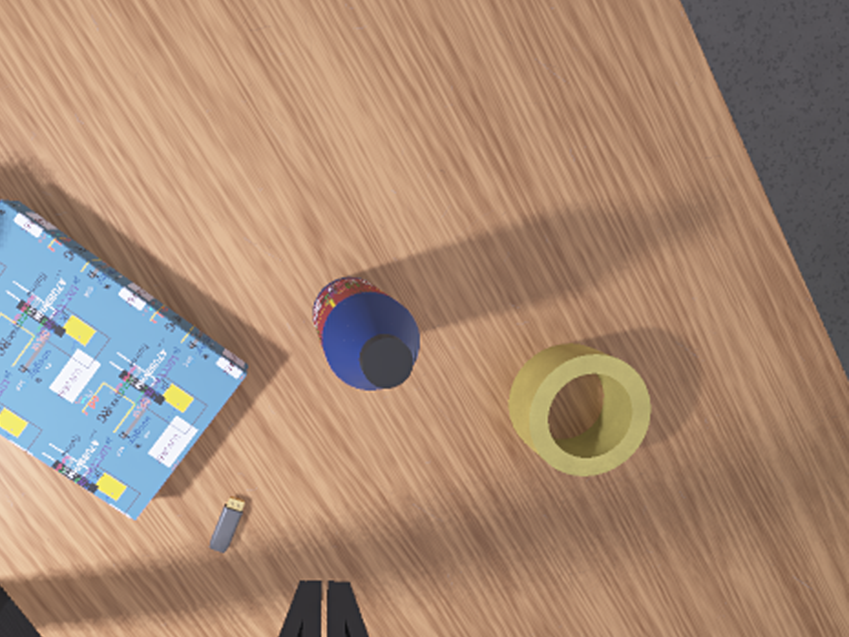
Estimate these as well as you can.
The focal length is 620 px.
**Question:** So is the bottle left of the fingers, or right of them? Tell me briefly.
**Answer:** Looks like right.

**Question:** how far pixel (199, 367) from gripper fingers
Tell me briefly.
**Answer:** About 0.432 metres straight-line.

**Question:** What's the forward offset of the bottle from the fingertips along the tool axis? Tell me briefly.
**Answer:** The bottle: 0.291 metres.

